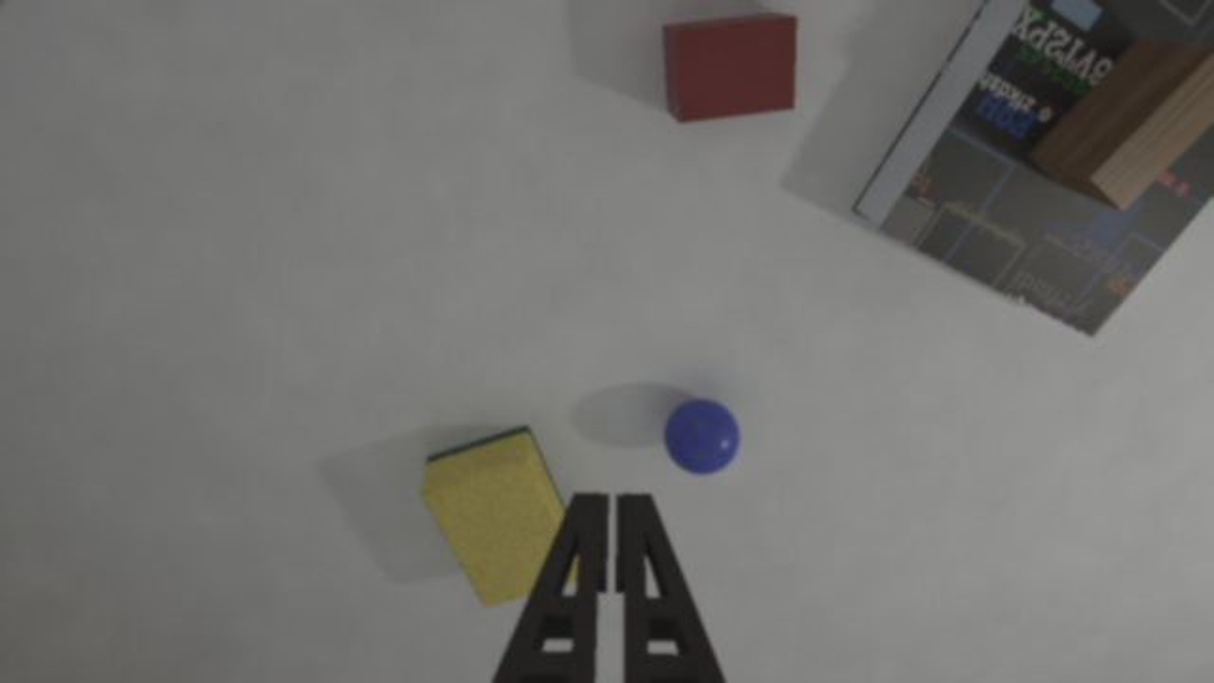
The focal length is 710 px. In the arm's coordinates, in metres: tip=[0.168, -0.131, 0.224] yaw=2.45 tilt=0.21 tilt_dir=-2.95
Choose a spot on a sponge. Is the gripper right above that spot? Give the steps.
Sponge: at (496, 511)
Going straight down, the gripper lands at: (551, 170)
Offset right in the picture ≈ -0.035 m
Offset up in the picture ≈ -0.166 m
Picture right, in the arm's axes = (cos(yaw), sin(yaw)) = (cos(2.45), sin(2.45)) = (-0.770, 0.638)
Picture up, in the arm's axes = (-sin(yaw), cos(yaw)) = (-0.638, -0.770)
Move = offset right × picture right + offset up × picture up = -0.035 × (-0.770, 0.638) + (-0.166) × (-0.638, -0.770) = (0.133, 0.105) m
Goal = tip + move = (0.168, -0.131) + (0.133, 0.105) = (0.301, -0.026) m
Distance to move = √(0.133² + 0.105²) = 0.169 m
Lined up (within 0.02 m)? 0.169 ≥ 0.02, so no
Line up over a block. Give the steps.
Block: at (731, 67)
Going straight down, the gripper lands at: (551, 170)
Offset right in the picture ≈ 0.070 m
Offset up in the picture ≈ 0.045 m
Picture right, in the arm's axes = (cos(yaw), sin(yaw)) = (cos(2.45), sin(2.45)) = (-0.770, 0.638)
Picture up, in the arm's axes = (-sin(yaw), cos(yaw)) = (-0.638, -0.770)
Move = offset right × picture right + offset up × picture up = 0.070 × (-0.770, 0.638) + 0.045 × (-0.638, -0.770) = (-0.083, 0.010) m
Goal = tip + move = (0.168, -0.131) + (-0.083, 0.010) = (0.085, -0.121) m
Distance to move = √((-0.083)² + 0.010²) = 0.084 m
Lined up already (within 0.02 m)? 0.084 ≥ 0.02, so no
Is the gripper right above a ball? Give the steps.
Ball: at (700, 437)
Going straight down, the gripper lands at: (551, 170)
Offset right in the picture ≈ 0.067 m
Offset up in the picture ≈ -0.125 m
Picture right, in the arm's axes = (cos(yaw), sin(yaw)) = (cos(2.45), sin(2.45)) = (-0.770, 0.638)
Picture up, in the arm's axes = (-sin(yaw), cos(yaw)) = (-0.638, -0.770)
Move = offset right × picture right + offset up × picture up = 0.067 × (-0.770, 0.638) + (-0.125) × (-0.638, -0.770) = (0.028, 0.139) m
Goal = tip + move = (0.168, -0.131) + (0.028, 0.139) = (0.196, 0.008) m
Distance to move = √(0.028² + 0.139²) = 0.142 m
Lined up (within 0.02 m)? 0.142 ≥ 0.02, so no
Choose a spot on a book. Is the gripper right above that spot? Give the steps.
Book: at (989, 173)
Going straight down, the gripper lands at: (551, 170)
Offset right in the picture ≈ 0.188 m
Offset up in the picture ≈ 0.001 m
Picture right, in the arm's axes = (cos(yaw), sin(yaw)) = (cos(2.45), sin(2.45)) = (-0.770, 0.638)
Picture up, in the arm's axes = (-sin(yaw), cos(yaw)) = (-0.638, -0.770)
Move = offset right × picture right + offset up × picture up = 0.188 × (-0.770, 0.638) + 0.001 × (-0.638, -0.770) = (-0.145, 0.119) m
Goal = tip + move = (0.168, -0.131) + (-0.145, 0.119) = (0.023, -0.012) m
Distance to move = √((-0.145)² + 0.119²) = 0.188 m
Lined up (within 0.02 m)? 0.188 ≥ 0.02, so no
